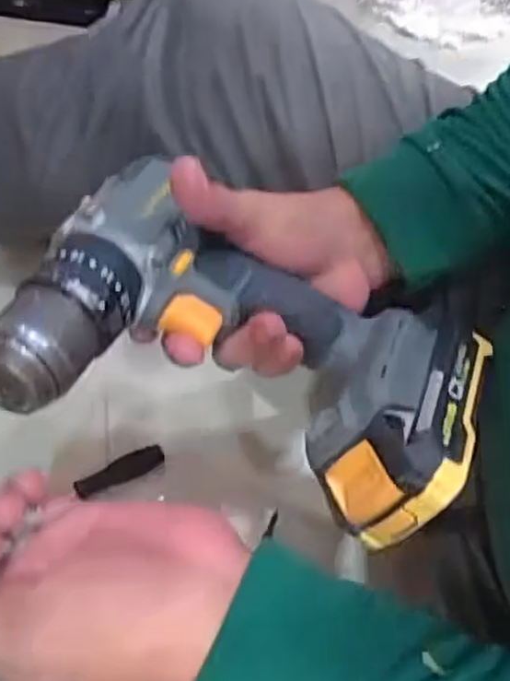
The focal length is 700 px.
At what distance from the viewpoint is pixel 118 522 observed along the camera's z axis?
30.3 centimetres

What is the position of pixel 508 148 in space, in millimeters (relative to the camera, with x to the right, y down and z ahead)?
(134, -100, 375)

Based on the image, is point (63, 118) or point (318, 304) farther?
point (63, 118)

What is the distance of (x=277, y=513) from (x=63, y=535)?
0.273m

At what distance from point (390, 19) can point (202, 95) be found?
16.02 inches

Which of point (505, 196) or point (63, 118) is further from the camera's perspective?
point (63, 118)

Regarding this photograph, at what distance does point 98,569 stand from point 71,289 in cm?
11.7

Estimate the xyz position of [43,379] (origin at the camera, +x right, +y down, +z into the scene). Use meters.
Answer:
(-0.084, 0.016, 0.278)

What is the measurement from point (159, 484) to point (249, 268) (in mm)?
261

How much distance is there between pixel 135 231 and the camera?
1.090 feet

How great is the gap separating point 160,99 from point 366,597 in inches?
13.07

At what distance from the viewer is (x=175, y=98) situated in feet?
1.488

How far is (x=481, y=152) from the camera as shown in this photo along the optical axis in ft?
1.246

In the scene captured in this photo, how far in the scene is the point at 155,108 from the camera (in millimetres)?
463

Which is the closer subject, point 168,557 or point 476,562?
point 168,557

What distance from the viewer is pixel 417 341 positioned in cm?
34.9

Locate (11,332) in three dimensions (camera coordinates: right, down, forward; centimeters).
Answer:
(-9.7, -0.3, 27.9)

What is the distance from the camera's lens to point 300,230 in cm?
36.7

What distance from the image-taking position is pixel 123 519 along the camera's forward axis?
303mm

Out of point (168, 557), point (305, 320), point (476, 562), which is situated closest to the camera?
point (168, 557)

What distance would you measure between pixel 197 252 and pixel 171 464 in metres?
0.258

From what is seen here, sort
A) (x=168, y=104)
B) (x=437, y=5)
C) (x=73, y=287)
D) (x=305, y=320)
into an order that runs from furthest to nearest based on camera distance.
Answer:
(x=437, y=5)
(x=168, y=104)
(x=305, y=320)
(x=73, y=287)

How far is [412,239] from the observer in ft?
1.299
